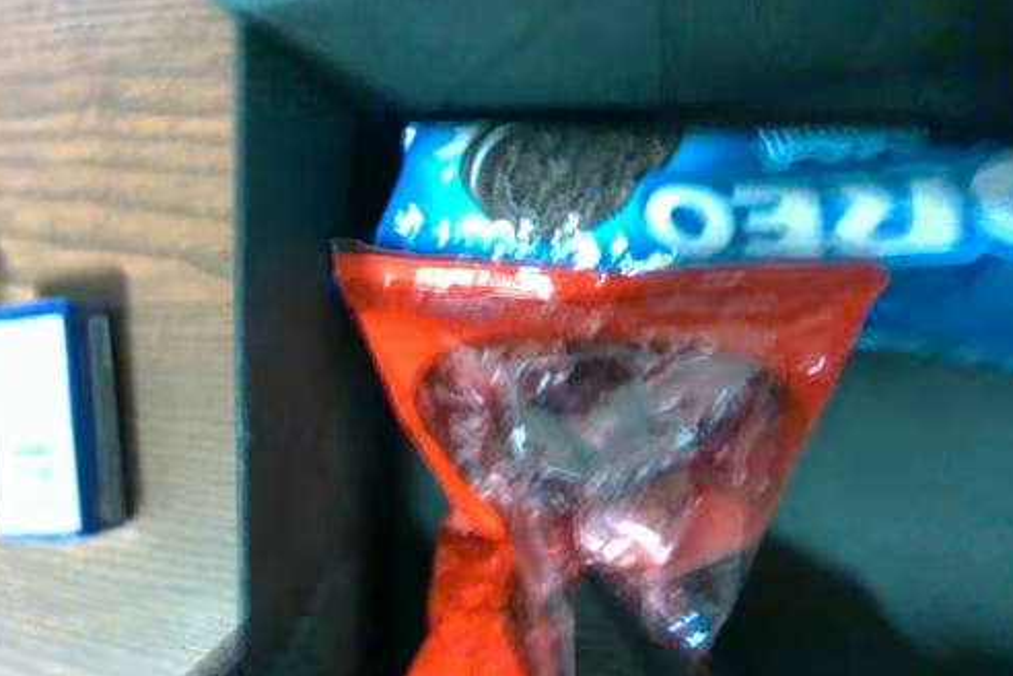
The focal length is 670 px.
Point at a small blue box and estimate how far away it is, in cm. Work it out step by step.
Location: (44, 339)
Edges: (41, 302), (62, 536)
Size in pixels = sqrt((62 - 41)^2 + (536 - 302)^2) = 235 px
True size: about 7.4 cm
Depth = focal length * true size / size in pixels = 670 * 7.4 / 235 = 21.1 cm
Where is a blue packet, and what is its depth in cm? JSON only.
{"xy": [629, 196], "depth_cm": 13.6}
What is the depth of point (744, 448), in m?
0.112
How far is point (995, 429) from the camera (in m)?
0.151
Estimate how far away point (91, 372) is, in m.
0.217
